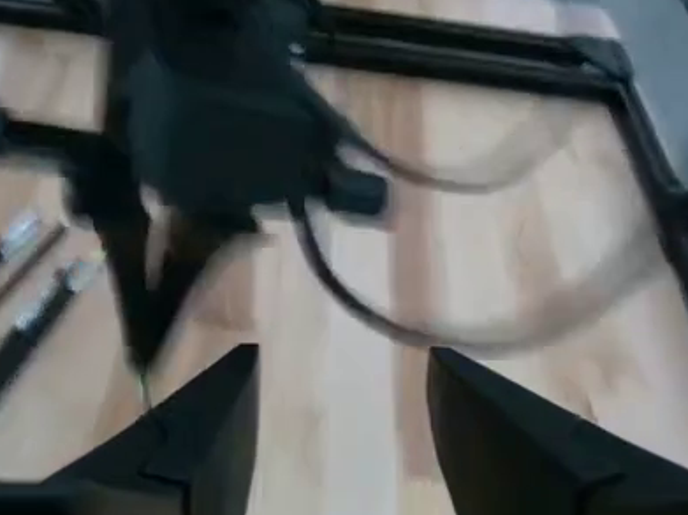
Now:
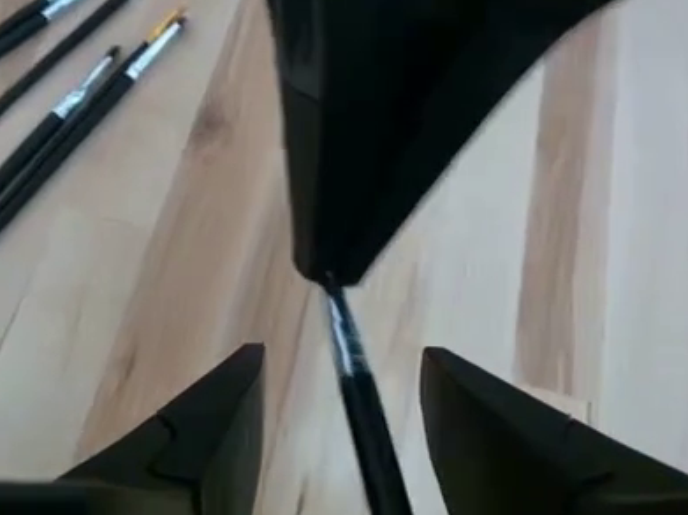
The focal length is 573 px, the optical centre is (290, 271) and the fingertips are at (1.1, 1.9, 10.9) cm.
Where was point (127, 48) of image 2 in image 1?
[67, 267]
